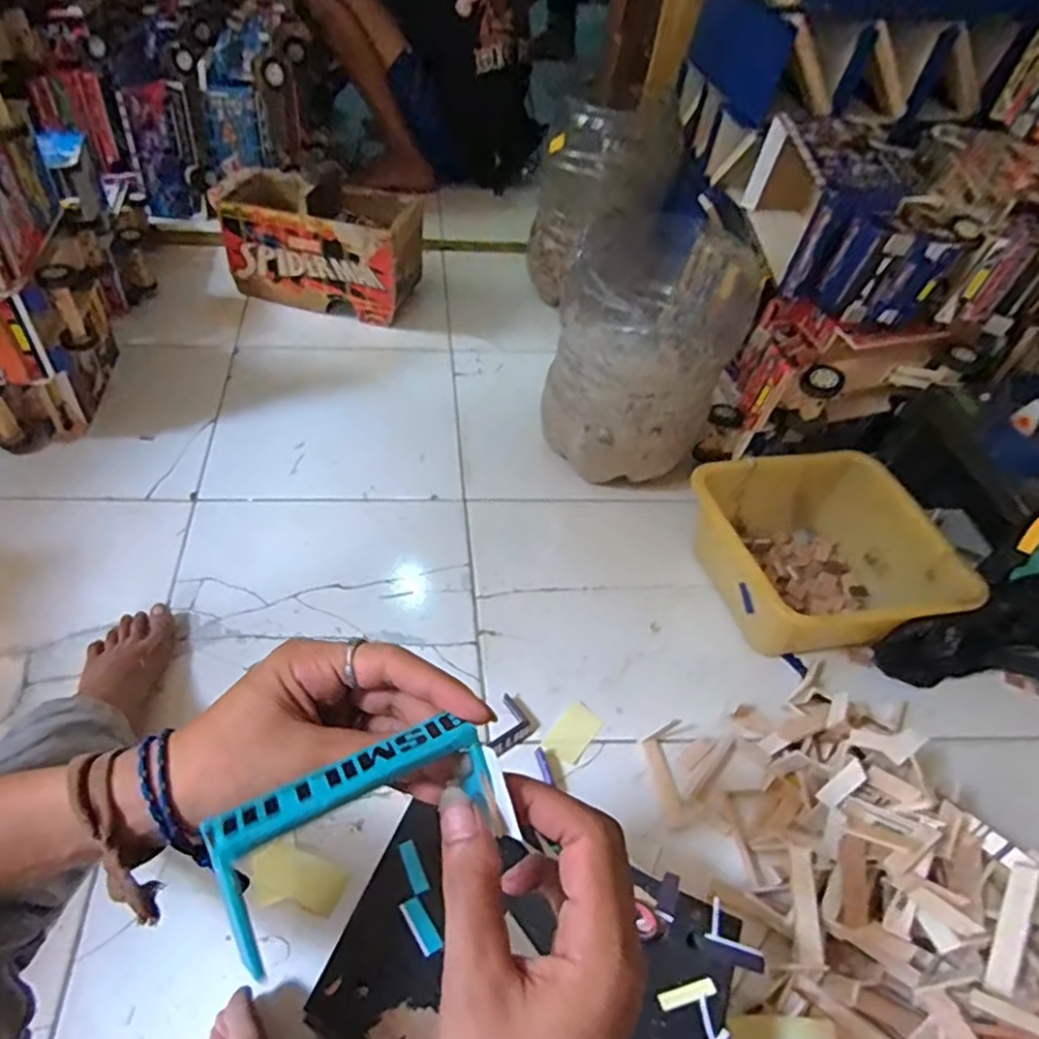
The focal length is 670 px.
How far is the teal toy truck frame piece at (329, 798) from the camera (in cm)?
24.1
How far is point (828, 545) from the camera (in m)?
0.809
